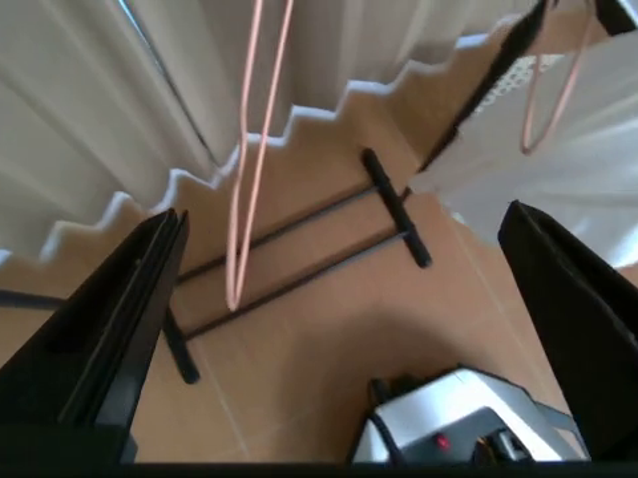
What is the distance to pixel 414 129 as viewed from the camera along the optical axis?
1.417m

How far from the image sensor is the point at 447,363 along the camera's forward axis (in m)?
1.248

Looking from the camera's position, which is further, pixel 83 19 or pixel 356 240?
pixel 356 240

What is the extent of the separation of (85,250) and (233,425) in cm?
67.8

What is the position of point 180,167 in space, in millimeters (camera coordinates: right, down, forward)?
(-415, -213, 1287)

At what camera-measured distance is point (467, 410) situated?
3.245 ft

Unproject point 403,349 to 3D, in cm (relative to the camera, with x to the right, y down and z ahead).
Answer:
(24.2, 31.9, 125.4)

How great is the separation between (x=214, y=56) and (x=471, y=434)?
1017 mm

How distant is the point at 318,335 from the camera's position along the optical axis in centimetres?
125.7

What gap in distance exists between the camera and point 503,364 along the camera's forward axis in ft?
4.113

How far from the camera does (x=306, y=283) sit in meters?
1.290

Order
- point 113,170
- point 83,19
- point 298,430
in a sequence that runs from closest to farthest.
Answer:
1. point 83,19
2. point 113,170
3. point 298,430

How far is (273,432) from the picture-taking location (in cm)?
118.9

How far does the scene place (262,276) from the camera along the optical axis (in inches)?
50.89

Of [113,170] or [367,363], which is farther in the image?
[367,363]

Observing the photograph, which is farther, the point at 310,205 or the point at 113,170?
the point at 310,205

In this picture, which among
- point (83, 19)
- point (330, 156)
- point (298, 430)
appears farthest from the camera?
point (330, 156)

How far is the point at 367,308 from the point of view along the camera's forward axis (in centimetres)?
127.9

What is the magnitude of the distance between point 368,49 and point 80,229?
1006mm

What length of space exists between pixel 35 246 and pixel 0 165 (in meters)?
0.454

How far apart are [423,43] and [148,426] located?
1.377m

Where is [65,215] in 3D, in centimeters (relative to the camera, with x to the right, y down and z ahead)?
(-68.7, -6.3, 116.0)

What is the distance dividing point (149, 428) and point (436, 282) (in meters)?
0.913
